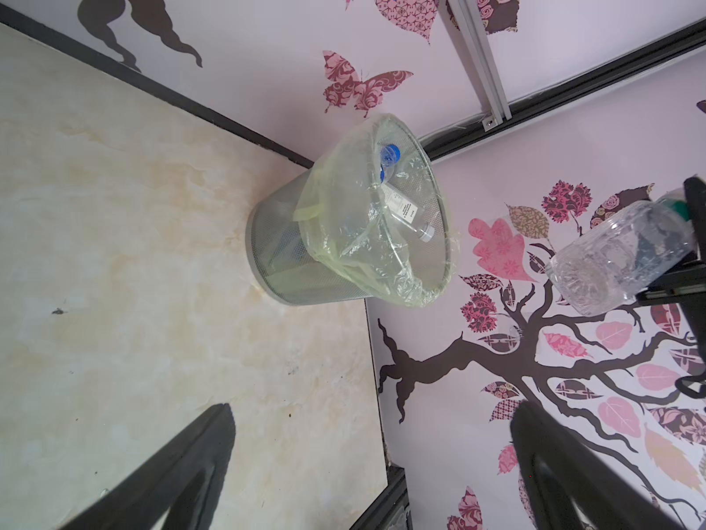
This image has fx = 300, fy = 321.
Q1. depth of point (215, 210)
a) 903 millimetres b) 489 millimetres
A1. b)

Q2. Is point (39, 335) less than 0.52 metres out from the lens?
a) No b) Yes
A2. b)

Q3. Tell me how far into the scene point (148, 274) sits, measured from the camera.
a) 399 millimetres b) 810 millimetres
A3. a)

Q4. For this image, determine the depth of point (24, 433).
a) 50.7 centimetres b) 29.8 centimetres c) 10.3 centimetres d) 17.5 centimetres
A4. b)

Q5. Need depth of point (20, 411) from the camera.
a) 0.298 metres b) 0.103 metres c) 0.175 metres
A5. a)

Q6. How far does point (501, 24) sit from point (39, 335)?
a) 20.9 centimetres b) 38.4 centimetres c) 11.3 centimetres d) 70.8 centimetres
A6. d)

